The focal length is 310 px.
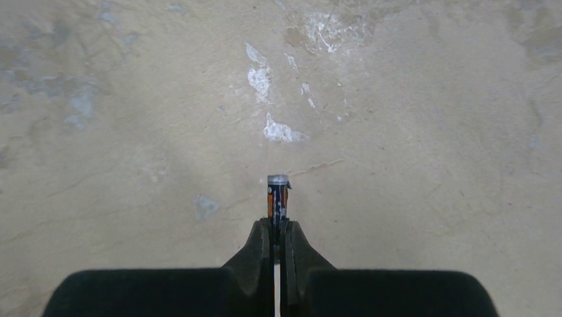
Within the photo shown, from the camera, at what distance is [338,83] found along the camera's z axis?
0.20m

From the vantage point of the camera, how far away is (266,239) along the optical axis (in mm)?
107

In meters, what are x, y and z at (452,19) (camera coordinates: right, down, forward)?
(0.110, -0.089, 0.200)

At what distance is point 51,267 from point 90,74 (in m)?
0.14

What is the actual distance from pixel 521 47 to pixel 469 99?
46 millimetres

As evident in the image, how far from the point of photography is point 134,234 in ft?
0.68

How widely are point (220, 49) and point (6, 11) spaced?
151 mm

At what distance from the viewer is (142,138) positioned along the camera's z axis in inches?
8.21

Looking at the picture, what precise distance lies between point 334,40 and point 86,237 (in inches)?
8.32

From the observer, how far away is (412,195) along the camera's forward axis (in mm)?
199

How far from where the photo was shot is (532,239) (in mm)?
195

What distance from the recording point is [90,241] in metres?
0.21

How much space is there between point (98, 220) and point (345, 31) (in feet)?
0.68

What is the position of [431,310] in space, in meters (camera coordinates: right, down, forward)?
(0.015, 0.015, 0.031)

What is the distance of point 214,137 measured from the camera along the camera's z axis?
20.6 cm

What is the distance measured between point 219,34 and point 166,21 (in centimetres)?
3.7

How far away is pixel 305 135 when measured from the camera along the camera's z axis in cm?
20.3

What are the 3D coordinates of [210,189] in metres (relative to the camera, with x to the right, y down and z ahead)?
(-0.047, 0.021, 0.206)
